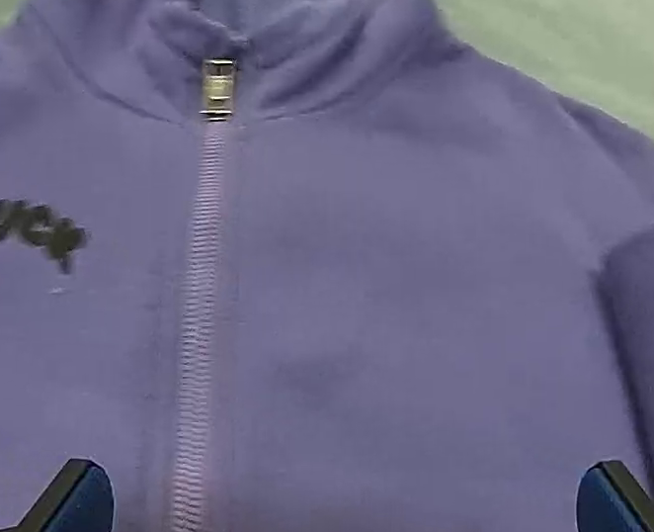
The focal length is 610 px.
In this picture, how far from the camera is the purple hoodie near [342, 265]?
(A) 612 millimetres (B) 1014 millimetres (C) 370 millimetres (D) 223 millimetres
D
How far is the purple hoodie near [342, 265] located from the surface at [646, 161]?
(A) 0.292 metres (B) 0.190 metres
B
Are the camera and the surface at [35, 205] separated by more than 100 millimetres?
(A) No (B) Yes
B
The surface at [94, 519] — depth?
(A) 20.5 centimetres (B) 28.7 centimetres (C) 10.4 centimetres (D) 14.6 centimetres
C
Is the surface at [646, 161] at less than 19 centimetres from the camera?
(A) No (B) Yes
A
